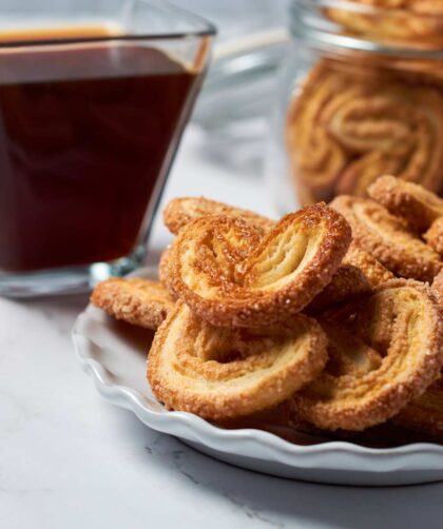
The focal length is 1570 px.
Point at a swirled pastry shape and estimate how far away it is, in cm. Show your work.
Position in the image: (257, 270)
Opposite edges: (169, 285), (348, 245)
Size in pixels = sqrt((348 - 169)**2 + (285 - 245)**2) = 183 px
Physical size ~ 5.8 cm
Depth = focal length * physical size / size in pixels = 1570 * 5.8 / 183 = 49.8 cm
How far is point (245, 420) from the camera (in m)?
0.498
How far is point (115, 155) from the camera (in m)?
0.642
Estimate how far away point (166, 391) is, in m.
0.490
